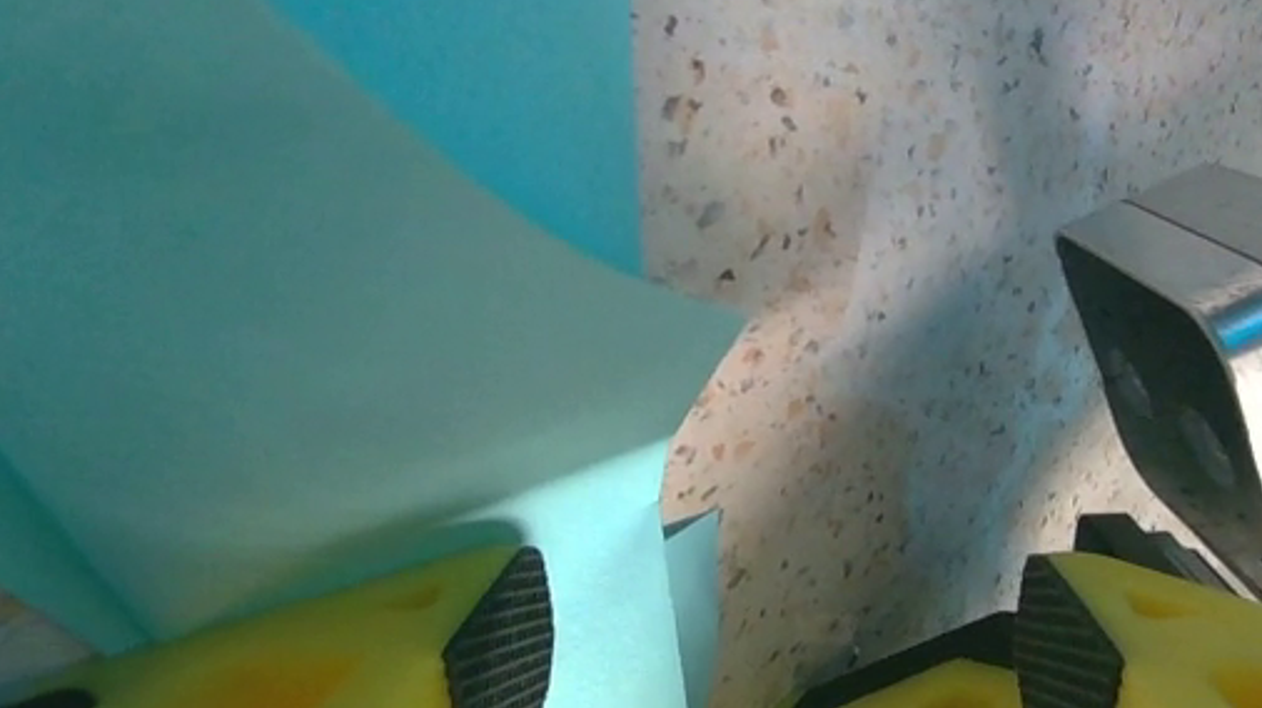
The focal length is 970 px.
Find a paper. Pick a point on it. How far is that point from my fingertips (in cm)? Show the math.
Where the fingertips would meet: at (781, 594), depth ≈ 9.3 cm
Paper: at (278, 357), depth ≈ 7.1 cm
Ahead = object depth − fingertip depth = 7.1 − 9.3 = -2.2 cm
Right of the fingertips ≈ -3.7 cm
Down from the fingertips ≈ -2.5 cm
Straight-line distance = √(ahead² + right² + down²) = √((-2.2)² + (-3.7)² + (-2.5)²) = 5.0 cm
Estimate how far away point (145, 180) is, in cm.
6.2
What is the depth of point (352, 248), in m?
0.073
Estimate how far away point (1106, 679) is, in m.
0.069
